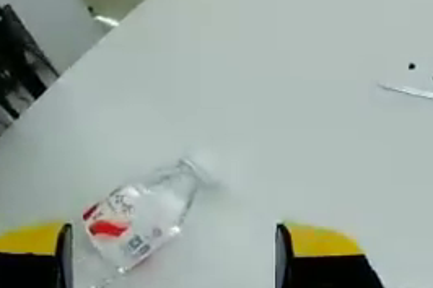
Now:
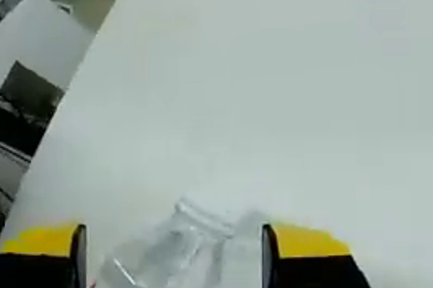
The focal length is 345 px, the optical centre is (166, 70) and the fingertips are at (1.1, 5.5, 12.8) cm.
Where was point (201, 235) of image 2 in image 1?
[194, 176]
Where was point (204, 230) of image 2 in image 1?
[194, 178]
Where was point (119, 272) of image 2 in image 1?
[140, 185]
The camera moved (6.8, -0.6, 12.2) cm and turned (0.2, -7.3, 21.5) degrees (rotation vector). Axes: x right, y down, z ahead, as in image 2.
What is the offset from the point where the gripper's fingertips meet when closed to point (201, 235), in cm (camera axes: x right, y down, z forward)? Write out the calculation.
In image 1: (194, 176)
Lens distortion: too large to triangulate
Depth ≈ 13.9 cm
Right of the camera ≈ 1.5 cm
Down from the camera ≈ 7.3 cm
From the fingertips = (right, down, depth) − fingertips = (1.5, 7.3, 13.9) − (1.1, 5.5, 12.8) = (0.4, 1.8, 1.1) cm
Would closing now pinch that exact spot? maybe
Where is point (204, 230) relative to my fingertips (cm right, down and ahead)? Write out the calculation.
In image 1: (194, 178)
Lens distortion: too large to triangulate
Depth ≈ 13.9 cm
Right of the camera ≈ 1.6 cm
Down from the camera ≈ 7.0 cm
From the fingertips = (right, down, depth) − fingertips = (1.6, 7.0, 13.9) − (1.1, 5.5, 12.8) = (0.5, 1.5, 1.1) cm
Would closing now pinch that exact spot? maybe
